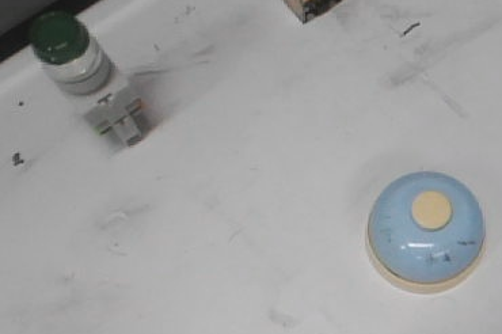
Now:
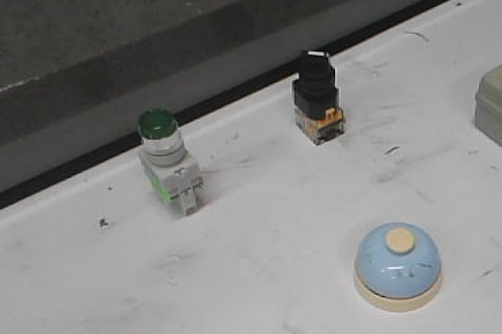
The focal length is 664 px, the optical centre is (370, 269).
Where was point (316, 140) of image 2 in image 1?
[303, 15]
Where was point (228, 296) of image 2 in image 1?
[196, 272]
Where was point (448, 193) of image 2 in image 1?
[489, 101]
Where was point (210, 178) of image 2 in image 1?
[157, 84]
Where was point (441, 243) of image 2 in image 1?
[479, 183]
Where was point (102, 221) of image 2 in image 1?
[16, 157]
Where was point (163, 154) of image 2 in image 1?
[78, 80]
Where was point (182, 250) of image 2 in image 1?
[129, 201]
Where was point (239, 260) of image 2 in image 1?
[207, 214]
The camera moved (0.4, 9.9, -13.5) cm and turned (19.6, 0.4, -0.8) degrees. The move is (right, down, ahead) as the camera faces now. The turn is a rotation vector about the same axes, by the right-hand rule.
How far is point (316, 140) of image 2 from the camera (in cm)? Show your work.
In image 1: (303, 15)
Lens distortion: small
With the camera's turn undone = (303, 15) rotated by (-19.6, -0.4, 0.8) degrees = (305, 253)
Parallax in y = 253 − 140 = 113 px
Pixels from centre = 253 − 269 = -16 px
Depth = (focal length × move down − pixels from centre × move ahead) ÷ parallax = (664 × 9.9 − (-16) × (-13.5)) ÷ 113 = (6573.6 − 216) ÷ 113 = 6357.6 ÷ 113 = 56.3 cm
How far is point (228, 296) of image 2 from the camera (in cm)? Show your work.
In image 1: (196, 272)
Lens distortion: small
With the camera's turn undone = (196, 272) rotated by (-19.6, -0.4, 0.8) degrees = (178, 506)
Parallax in y = 506 − 296 = 210 px
Pixels from centre = 506 − 269 = 237 px
Depth = (focal length × move down − pixels from centre × move ahead) ÷ parallax = (664 × 9.9 − 237 × (-13.5)) ÷ 210 = (6573.6 − (-3199.5)) ÷ 210 = 9773.1 ÷ 210 = 46.5 cm
